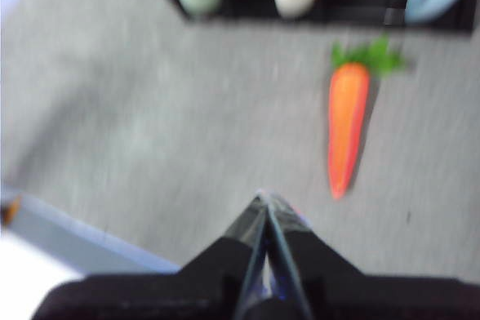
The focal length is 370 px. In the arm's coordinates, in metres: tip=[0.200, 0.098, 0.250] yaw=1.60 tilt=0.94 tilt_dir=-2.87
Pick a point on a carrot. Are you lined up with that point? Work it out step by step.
Carrot: at (348, 121)
Going straight down, the gripper lands at: (347, 292)
Gap right in the image ≈ 0.022 m
Gap up in the image ≈ 0.158 m
Image right, in the arm's axes = (cos(yaw), sin(yaw)) = (cos(1.60), sin(1.60)) = (-0.029, 1.000)
Image up, in the arm's axes = (-sin(yaw), cos(yaw)) = (-1.000, -0.029)
Move = gap right × image right + gap up × image up = 0.022 × (-0.029, 1.000) + 0.158 × (-1.000, -0.029) = (-0.159, 0.017) m
Goal = tip + move = (0.200, 0.098) + (-0.159, 0.017) = (0.041, 0.115) m
Distance to move = √((-0.159)² + 0.017²) = 0.160 m
Lined up (within 0.02 m)? 0.160 ≥ 0.02, so no
